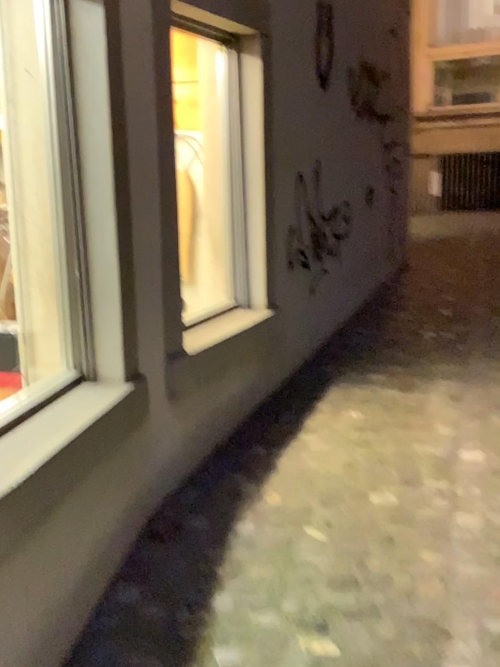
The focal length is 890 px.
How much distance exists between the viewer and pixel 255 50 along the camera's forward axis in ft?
12.9

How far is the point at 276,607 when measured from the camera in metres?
2.35

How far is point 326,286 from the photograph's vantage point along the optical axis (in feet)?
15.7

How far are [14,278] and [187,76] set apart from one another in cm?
112

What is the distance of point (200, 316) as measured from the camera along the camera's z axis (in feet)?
11.8

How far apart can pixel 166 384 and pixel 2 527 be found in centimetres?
123

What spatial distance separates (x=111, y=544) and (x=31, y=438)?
579 millimetres

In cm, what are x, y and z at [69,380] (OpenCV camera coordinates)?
(-53, 14, 259)

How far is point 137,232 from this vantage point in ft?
9.06

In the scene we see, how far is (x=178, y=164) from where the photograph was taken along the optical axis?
3.13 metres

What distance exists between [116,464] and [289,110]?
7.09ft

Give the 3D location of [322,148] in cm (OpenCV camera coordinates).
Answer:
(38, -97, 470)

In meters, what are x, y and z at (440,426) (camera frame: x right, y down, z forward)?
(0.76, 0.37, 3.59)

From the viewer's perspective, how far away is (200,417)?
3.25 metres

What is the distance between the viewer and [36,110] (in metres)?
2.59

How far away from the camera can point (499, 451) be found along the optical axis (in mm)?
3344

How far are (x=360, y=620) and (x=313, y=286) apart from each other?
2.41 metres
